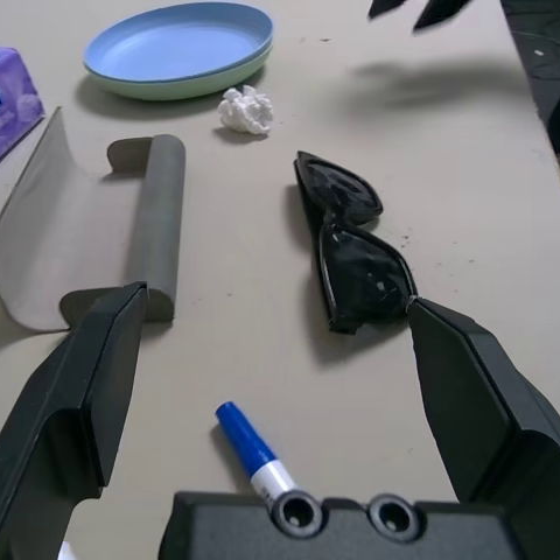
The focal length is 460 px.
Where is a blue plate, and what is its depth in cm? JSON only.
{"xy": [182, 41], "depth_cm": 51.2}
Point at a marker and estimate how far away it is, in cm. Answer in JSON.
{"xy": [294, 510], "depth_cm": 5.9}
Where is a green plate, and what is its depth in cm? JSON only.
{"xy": [221, 81], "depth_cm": 41.7}
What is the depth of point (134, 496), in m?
0.187
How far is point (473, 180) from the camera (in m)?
0.315
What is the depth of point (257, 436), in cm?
18.8
